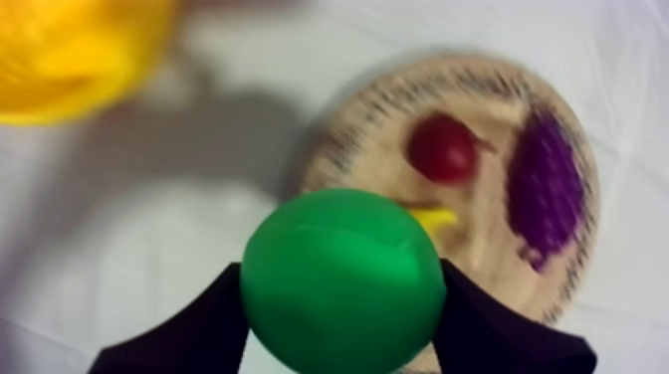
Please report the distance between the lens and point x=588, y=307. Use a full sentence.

In camera coordinates, point x=588, y=307 has a depth of 39.1 cm.

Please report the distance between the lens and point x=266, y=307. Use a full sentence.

In camera coordinates, point x=266, y=307 has a depth of 10.8 cm.

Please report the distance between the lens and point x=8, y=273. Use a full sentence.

In camera coordinates, point x=8, y=273 has a depth of 27.5 cm.

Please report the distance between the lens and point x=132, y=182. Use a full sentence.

In camera coordinates, point x=132, y=182 has a depth of 28.5 cm.

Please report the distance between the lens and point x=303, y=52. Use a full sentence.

In camera coordinates, point x=303, y=52 has a depth of 28.4 cm.

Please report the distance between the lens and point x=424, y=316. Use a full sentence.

In camera coordinates, point x=424, y=316 has a depth of 10.6 cm.

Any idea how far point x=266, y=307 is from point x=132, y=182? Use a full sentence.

A string stretched from point x=266, y=307 to point x=132, y=182 would measure 23.2 cm.

